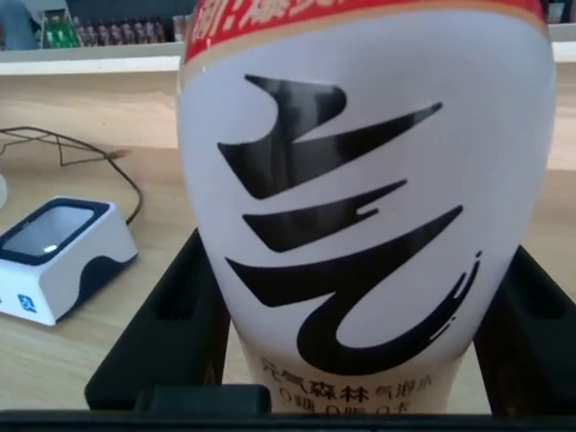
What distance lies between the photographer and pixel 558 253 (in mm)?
332

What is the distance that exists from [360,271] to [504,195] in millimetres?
29

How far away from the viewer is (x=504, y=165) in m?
0.063

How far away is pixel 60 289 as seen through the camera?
0.332 meters

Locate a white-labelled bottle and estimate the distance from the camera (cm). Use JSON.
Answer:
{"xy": [366, 180], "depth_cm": 6.1}

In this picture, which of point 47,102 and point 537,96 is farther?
point 47,102

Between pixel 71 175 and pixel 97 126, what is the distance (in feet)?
0.450

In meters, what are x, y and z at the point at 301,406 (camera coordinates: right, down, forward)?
(0.003, 0.042, 0.088)

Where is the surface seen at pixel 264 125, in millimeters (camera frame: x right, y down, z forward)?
(-4, -14, 62)

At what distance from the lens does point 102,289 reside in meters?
0.375

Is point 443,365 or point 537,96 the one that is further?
point 443,365

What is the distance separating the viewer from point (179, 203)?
20.01 inches

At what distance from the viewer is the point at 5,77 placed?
2.492 ft

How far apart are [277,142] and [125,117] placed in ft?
2.303

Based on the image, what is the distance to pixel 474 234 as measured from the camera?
0.068 meters

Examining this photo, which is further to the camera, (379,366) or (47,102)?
(47,102)

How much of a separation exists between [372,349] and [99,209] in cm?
36.1

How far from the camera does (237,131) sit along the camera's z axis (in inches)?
2.55
